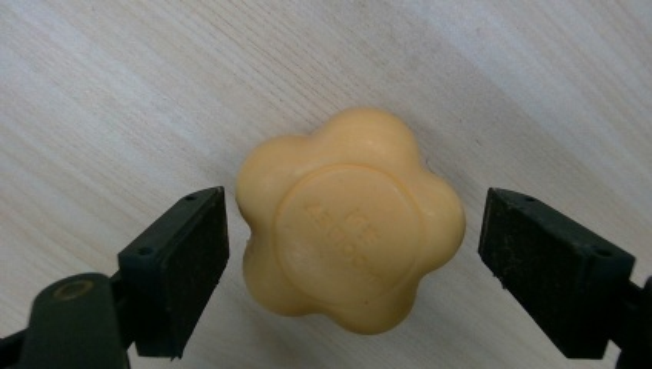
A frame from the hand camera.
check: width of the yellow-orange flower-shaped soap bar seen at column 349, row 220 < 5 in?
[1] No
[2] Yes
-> [2] Yes
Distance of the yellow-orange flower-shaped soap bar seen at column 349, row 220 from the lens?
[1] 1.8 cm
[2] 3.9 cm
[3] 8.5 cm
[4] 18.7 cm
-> [3] 8.5 cm
